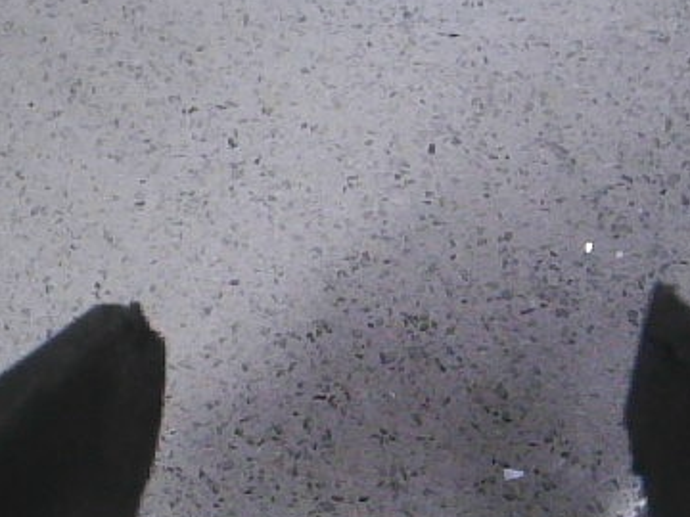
(1) Please give distance of the surface at <347, 496> from the surface at <106, 494>.
[A] 6.3 inches [B] 16.5 inches [C] 10.2 inches [D] 3.9 inches
Solution: A
(2) What's the camera's distance to the surface at <347, 496>?
[A] 10.2 inches [B] 5.2 inches [C] 19.9 inches [D] 39.1 inches
Solution: A
(3) What's the z-distance of the surface at <344, 382> from the camera?
[A] 15.9 inches [B] 10.5 inches
Solution: B
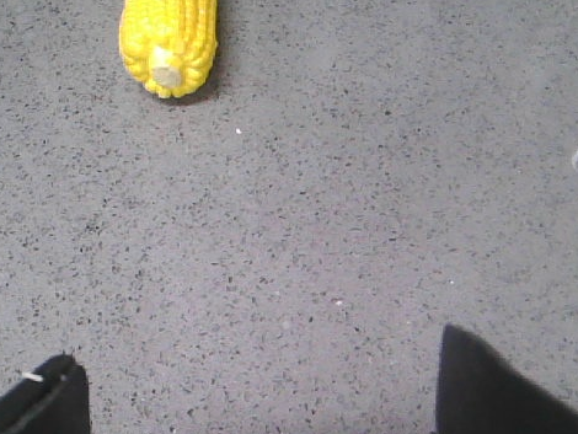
(4) Please give distance of the surface at <149, 105> from the surface at <218, 237>.
[A] 2.2 inches [B] 3.8 inches
Solution: B
(5) What's the camera's distance to the surface at <149, 105>?
[A] 8.6 inches [B] 3.7 inches [C] 13.1 inches [D] 5.7 inches
Solution: C
(6) What's the z-distance of the surface at <517, 355> from the camera?
[A] 97.3 inches [B] 10.5 inches [C] 46.2 inches [D] 22.0 inches
Solution: B
